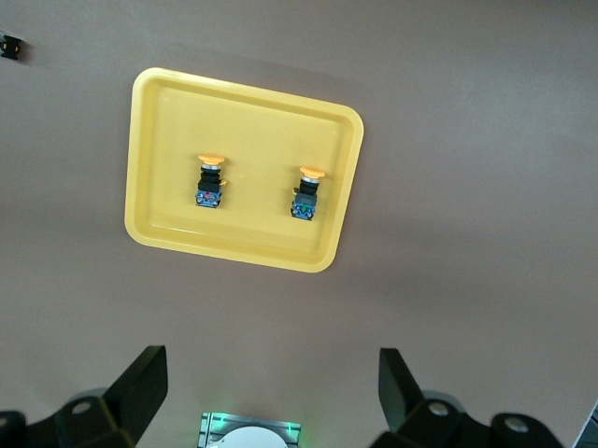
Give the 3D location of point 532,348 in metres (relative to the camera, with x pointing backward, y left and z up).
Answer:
(-0.678, -0.437, -0.233)

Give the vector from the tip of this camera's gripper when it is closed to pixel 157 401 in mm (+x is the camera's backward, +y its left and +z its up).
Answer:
(24, 45, -9)

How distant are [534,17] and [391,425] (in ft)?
2.030

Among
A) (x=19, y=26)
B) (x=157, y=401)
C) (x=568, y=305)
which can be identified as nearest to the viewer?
(x=157, y=401)

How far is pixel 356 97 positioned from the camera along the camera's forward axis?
21.26 inches

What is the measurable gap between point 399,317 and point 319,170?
0.998ft

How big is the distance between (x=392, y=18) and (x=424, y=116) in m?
0.146

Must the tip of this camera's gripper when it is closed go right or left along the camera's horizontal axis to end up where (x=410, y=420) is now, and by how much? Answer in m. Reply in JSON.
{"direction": "right", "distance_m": 0.042}

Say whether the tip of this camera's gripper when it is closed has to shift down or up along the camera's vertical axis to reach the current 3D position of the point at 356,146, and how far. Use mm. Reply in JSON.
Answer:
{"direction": "up", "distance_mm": 177}

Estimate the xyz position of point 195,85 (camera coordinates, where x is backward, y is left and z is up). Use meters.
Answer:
(-0.512, 0.150, 0.199)

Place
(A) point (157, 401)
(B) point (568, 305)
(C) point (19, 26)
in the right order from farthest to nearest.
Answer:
(B) point (568, 305) > (C) point (19, 26) > (A) point (157, 401)

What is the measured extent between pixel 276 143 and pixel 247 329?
33.2cm

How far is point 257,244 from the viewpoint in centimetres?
60.2

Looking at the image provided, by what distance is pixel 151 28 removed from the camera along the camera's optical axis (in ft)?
1.657

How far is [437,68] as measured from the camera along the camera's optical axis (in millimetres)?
532

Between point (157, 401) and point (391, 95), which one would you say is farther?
point (391, 95)

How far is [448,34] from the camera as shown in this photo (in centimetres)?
51.9

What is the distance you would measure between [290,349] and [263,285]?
0.138 meters

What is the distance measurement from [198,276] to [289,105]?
318 millimetres

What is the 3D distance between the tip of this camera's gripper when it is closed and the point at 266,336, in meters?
0.511

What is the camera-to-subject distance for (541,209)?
599 millimetres

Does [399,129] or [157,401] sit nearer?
[157,401]

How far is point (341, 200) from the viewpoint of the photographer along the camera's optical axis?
56.2 centimetres

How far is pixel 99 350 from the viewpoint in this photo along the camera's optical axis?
652 millimetres

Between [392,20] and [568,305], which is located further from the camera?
[568,305]

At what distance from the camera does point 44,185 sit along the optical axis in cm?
56.3

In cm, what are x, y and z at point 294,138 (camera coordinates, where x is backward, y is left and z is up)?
(-55.6, 1.0, 13.4)
